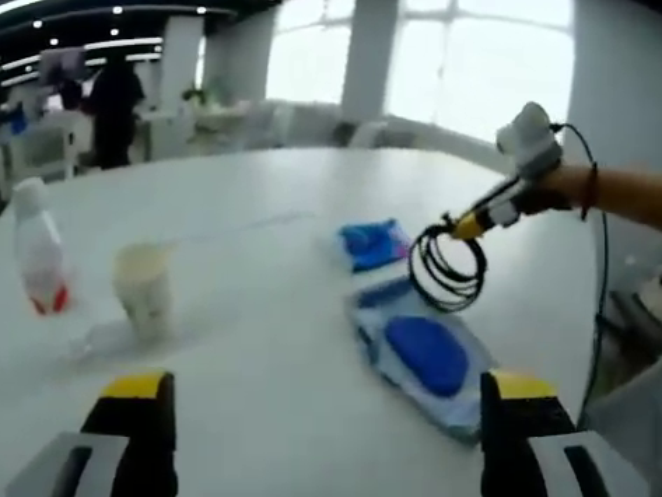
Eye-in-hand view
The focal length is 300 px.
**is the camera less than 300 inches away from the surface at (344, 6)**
Yes

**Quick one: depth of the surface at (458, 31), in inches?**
75.0 inches from the camera.

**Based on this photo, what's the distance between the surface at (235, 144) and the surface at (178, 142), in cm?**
Best guess: 70.0 centimetres.

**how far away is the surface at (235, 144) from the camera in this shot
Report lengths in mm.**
About 2492 millimetres from the camera.

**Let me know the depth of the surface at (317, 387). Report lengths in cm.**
It's about 24.6 centimetres away.

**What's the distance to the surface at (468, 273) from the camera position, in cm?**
Roughly 46.2 centimetres.

